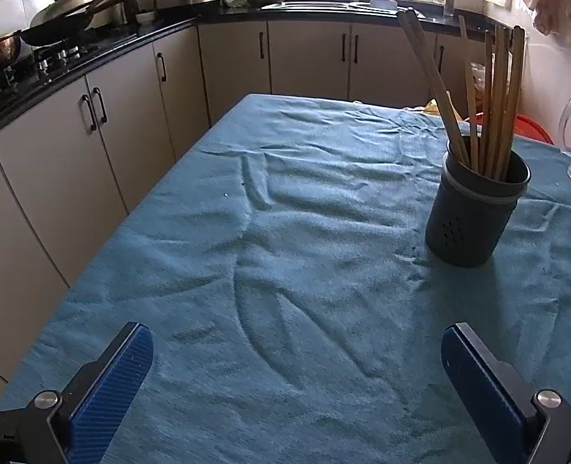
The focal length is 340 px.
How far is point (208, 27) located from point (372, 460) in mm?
1703

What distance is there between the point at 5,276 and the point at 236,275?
2.741 ft

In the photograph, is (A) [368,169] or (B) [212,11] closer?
(A) [368,169]

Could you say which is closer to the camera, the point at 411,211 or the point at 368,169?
the point at 411,211

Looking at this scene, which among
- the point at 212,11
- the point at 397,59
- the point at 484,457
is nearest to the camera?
the point at 484,457

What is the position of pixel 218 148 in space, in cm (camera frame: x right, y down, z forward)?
(-9.5, -11.8, 46.9)

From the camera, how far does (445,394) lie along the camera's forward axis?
0.211 metres

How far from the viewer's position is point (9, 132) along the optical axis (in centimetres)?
64.8

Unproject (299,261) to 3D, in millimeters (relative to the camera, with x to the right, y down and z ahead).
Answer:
(12, 27, 312)

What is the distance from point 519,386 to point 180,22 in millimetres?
1654

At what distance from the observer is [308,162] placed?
0.431m

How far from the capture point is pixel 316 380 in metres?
0.228

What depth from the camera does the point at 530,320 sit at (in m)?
0.247

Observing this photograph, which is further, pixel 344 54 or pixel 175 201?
pixel 344 54

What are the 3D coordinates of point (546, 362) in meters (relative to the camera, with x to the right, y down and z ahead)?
(0.221, 0.113, 0.214)

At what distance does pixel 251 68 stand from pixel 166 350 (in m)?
1.531

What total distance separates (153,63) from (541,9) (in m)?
1.419

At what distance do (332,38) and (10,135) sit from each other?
1.275m

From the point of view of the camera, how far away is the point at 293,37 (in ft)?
4.433

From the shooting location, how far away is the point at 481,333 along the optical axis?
9.63 inches

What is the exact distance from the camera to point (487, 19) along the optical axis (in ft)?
4.317

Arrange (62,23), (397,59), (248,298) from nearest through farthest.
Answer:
1. (248,298)
2. (62,23)
3. (397,59)

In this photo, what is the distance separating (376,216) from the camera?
355mm
